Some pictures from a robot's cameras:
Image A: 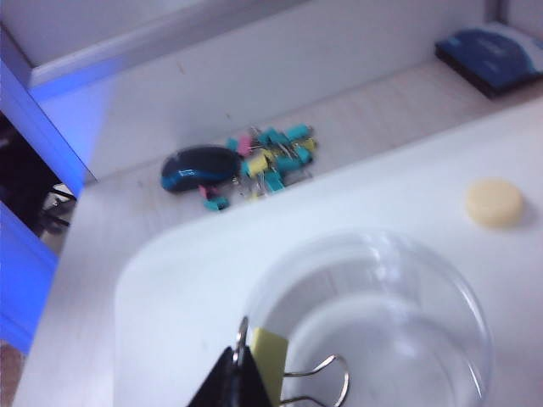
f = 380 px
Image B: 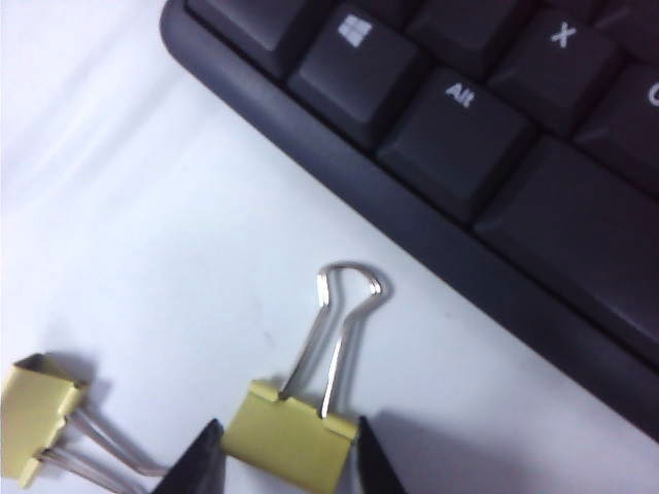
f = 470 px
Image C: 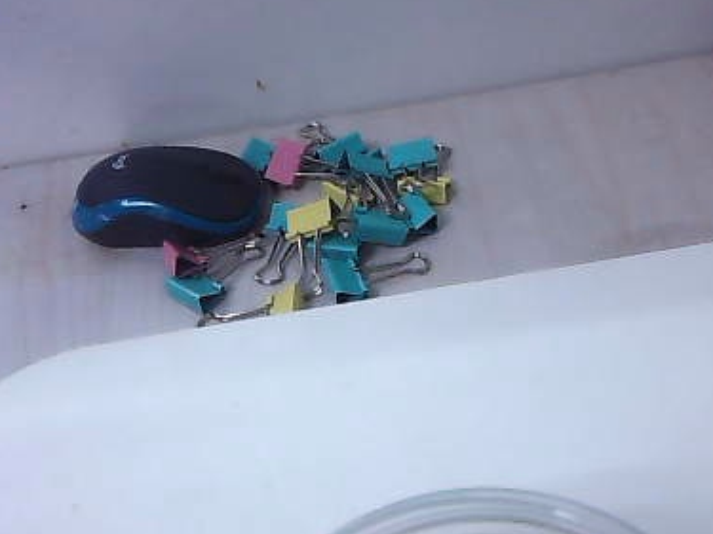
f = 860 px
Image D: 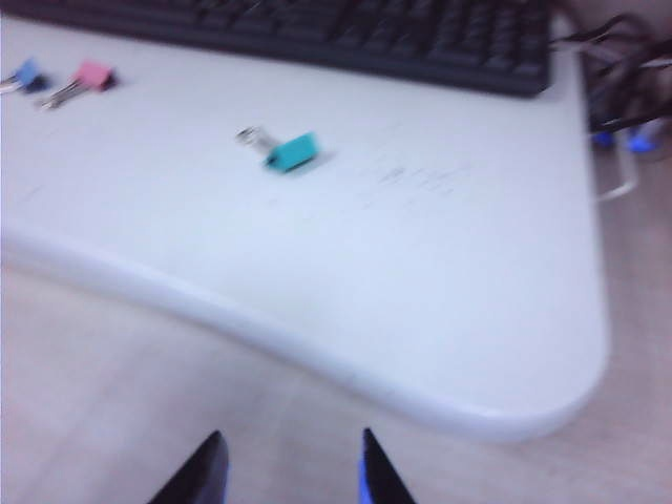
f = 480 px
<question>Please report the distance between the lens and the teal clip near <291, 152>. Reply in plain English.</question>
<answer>The camera sees the teal clip near <291, 152> at a depth of 9 inches.</answer>
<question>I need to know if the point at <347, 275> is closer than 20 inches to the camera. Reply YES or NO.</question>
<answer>YES</answer>
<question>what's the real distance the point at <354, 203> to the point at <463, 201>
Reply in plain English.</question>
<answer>The segment joining the point at <354, 203> and the point at <463, 201> has a length of 2 inches.</answer>
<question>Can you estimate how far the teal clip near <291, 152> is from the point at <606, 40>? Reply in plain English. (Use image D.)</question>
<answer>The straight-line distance between the point at <606, 40> and the teal clip near <291, 152> is 14 inches.</answer>
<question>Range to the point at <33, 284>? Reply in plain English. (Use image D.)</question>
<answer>The camera's distance to the point at <33, 284> comes out to 10 inches.</answer>
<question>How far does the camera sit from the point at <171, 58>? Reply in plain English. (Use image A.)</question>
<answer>Seen from the camera, the point at <171, 58> lies at a depth of 18 inches.</answer>
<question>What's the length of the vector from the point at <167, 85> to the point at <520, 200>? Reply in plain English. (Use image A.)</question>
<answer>A straight line from the point at <167, 85> to the point at <520, 200> would be 16 inches long.</answer>
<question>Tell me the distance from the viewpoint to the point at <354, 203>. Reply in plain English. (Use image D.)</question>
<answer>The point at <354, 203> has a depth from the camera of 9 inches.</answer>
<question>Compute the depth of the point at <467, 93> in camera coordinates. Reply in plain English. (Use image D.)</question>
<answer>The distance between the lens and the point at <467, 93> is 13 inches.</answer>
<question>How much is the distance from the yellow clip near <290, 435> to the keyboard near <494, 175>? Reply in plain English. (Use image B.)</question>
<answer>The yellow clip near <290, 435> and the keyboard near <494, 175> are 3 inches apart.</answer>
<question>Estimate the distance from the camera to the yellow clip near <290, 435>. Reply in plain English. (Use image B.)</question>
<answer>Along the camera's viewing axis, the yellow clip near <290, 435> is 4 inches out.</answer>
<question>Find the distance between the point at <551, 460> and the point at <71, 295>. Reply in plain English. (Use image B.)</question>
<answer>The estimated distance from the point at <71, 295> to the point at <551, 460> is 5 inches.</answer>
